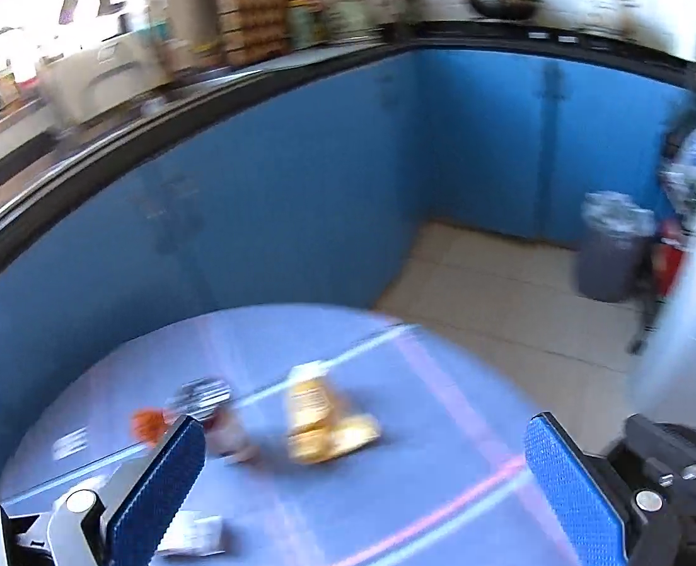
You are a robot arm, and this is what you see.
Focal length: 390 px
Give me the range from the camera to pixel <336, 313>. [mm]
383
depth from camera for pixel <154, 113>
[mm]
555
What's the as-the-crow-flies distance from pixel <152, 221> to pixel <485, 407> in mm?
497
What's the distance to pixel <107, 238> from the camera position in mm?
454
